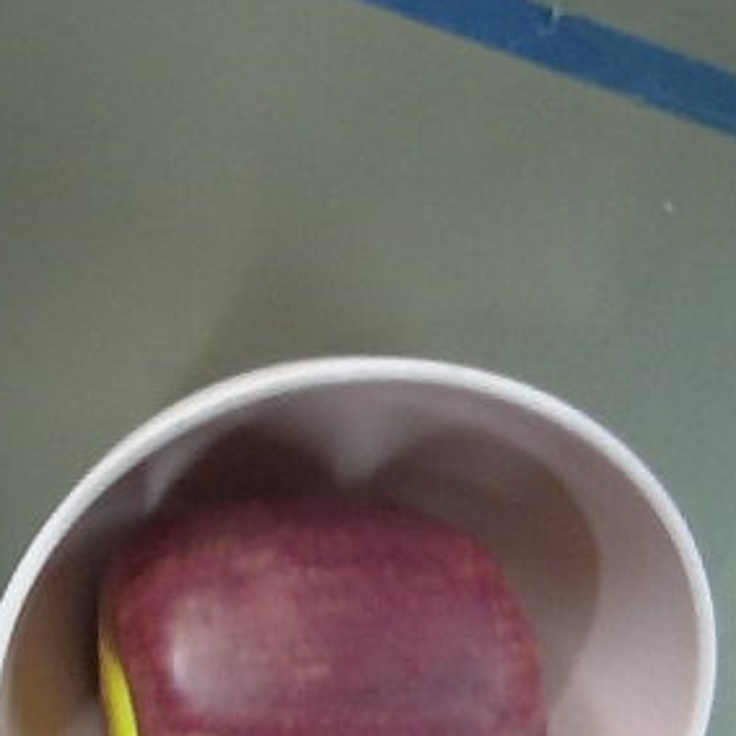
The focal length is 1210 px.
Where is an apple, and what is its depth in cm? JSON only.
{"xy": [322, 682], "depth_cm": 17.9}
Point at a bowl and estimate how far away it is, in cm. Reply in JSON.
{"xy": [478, 449], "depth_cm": 21.2}
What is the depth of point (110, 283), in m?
0.217
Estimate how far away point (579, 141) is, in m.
0.220
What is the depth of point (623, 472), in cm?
19.2
